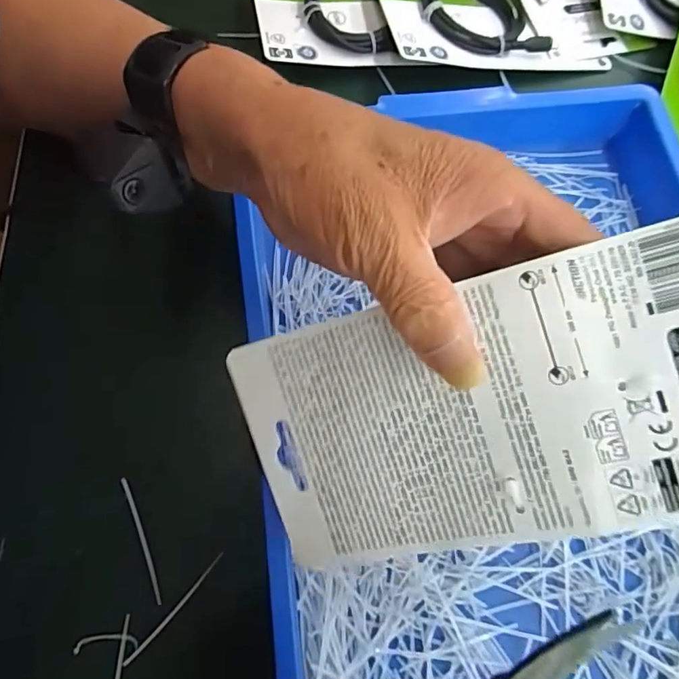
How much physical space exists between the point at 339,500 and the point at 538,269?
11.9 cm

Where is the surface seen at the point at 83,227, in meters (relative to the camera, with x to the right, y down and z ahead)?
(-0.184, -0.081, 0.349)

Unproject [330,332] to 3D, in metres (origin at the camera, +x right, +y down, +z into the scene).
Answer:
(-0.004, -0.004, 0.201)

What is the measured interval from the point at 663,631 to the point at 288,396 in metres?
0.237

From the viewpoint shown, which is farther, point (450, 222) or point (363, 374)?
point (363, 374)

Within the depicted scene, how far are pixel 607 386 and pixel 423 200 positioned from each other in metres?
0.089

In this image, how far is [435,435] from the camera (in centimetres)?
19.9

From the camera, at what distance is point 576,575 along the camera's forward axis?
289 millimetres

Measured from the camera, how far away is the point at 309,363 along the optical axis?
0.206 metres

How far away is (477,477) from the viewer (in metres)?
0.199

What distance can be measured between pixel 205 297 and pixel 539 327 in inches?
10.63

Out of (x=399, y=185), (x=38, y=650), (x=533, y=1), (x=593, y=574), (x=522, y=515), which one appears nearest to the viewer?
(x=399, y=185)

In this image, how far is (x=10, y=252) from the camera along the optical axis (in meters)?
0.336

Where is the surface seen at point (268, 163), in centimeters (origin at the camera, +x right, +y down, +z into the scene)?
(-2.6, -6.4, 17.8)

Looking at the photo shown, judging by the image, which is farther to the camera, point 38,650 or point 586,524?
point 38,650

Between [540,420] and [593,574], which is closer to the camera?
[540,420]

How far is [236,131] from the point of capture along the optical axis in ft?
0.611

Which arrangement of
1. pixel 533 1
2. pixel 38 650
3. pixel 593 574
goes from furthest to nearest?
pixel 533 1
pixel 38 650
pixel 593 574

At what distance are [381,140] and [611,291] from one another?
0.304ft

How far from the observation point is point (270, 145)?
177mm

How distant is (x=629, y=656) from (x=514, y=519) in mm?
152

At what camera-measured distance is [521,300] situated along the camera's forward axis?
0.594 ft

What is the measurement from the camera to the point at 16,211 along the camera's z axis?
0.327 m
